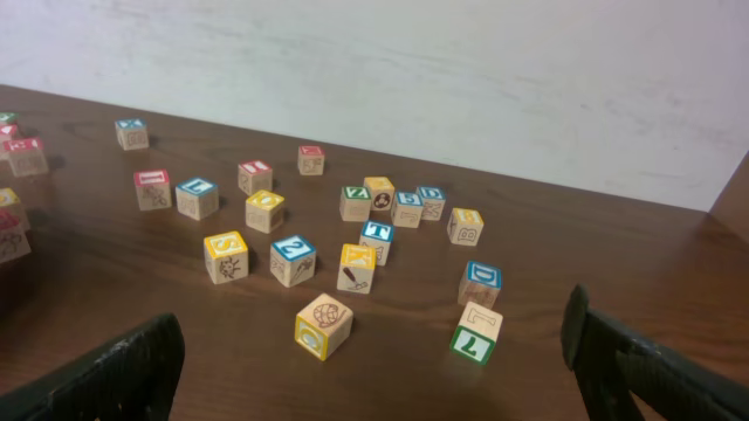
**Question:** In a left-right mirrored copy of the photo, which side of the green block at (472, 345) is the pale block at (293, 250) on, right or left?
**Answer:** right

**Question:** When the wrist drifts left in the image from above the pale block at (293, 250), is it going toward or away from the green block at (472, 345)?
**Answer:** away from

